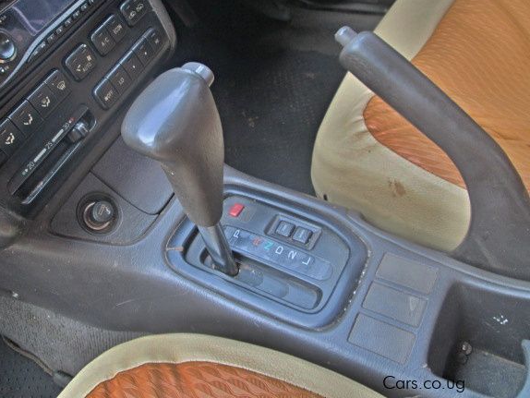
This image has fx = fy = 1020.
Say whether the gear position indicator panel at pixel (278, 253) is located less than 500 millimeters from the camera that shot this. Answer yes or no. No
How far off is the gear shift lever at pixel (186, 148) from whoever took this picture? It's 81.8 centimeters away.
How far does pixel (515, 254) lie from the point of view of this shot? Maybe 96.2 centimeters.
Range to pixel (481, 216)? The camera is 94.3 centimeters from pixel (481, 216).
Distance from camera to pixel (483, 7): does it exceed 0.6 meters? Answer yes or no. Yes
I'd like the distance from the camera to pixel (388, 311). Depth: 97.8 centimeters.
